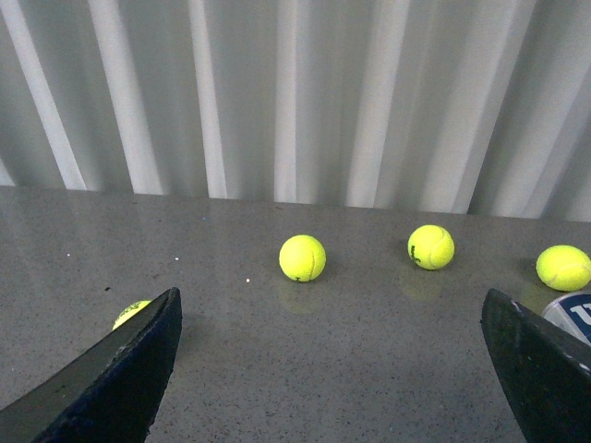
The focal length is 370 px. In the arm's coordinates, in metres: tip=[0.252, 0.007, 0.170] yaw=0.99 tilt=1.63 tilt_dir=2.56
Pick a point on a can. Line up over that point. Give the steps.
Can: pixel (569, 311)
Where the gripper would land: below the image
Offset right in the image ~ 0.243 m
Offset up in the image ~ 0.177 m
Image right, in the arm's axes = (cos(yaw), sin(yaw)) = (cos(0.99), sin(0.99)) = (0.549, 0.836)
Image up, in the arm's axes = (-sin(yaw), cos(yaw)) = (-0.836, 0.549)
Move = offset right * image right + offset up * image up = 0.243 * (0.549, 0.836) + 0.177 * (-0.836, 0.549) = (-0.015, 0.300) m
Target = tip + move = (0.252, 0.007) + (-0.015, 0.300) = (0.237, 0.307) m
Length of the move = sqrt((-0.015)**2 + 0.300**2) = 0.300 m
Lined up before the move (within 0.02 m)? 0.300 >= 0.02, so no
